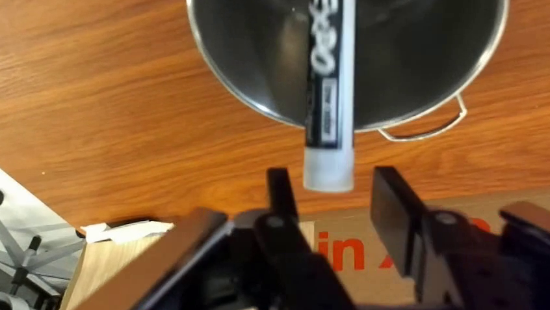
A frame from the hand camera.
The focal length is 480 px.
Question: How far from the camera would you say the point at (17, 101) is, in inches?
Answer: 12.0 in from the camera.

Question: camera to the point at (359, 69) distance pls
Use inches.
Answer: Maybe 7.9 in.

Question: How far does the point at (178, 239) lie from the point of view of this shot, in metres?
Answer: Close to 0.116 m.

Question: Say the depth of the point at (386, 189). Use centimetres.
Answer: Estimated at 16.0 cm.

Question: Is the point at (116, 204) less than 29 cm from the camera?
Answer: no

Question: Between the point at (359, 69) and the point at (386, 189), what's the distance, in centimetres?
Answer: 6.2 cm or so.

